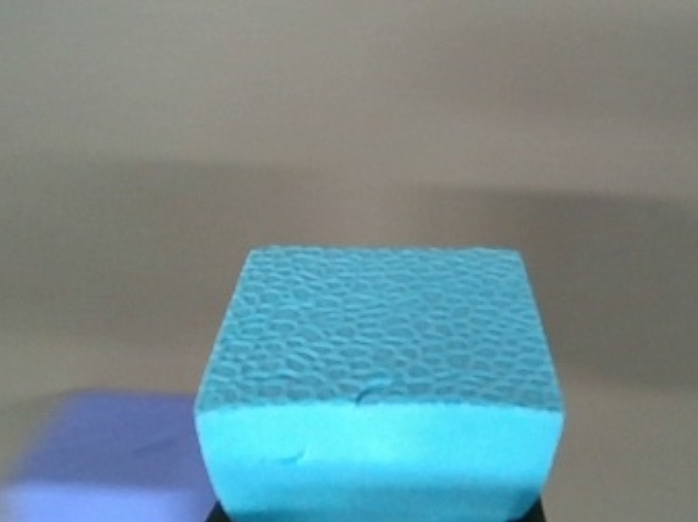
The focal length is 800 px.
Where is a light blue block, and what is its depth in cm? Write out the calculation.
Pixel: (383, 407)
Edges: (207, 466), (550, 466)
Size in pixels = 550 − 207 = 343 px
Physical size ≈ 5.6 cm
Depth = focal length × physical size / size in pixels = 800 × 5.6 / 343 = 13.1 cm
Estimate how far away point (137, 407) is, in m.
0.322
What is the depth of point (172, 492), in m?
0.279
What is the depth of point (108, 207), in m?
0.304
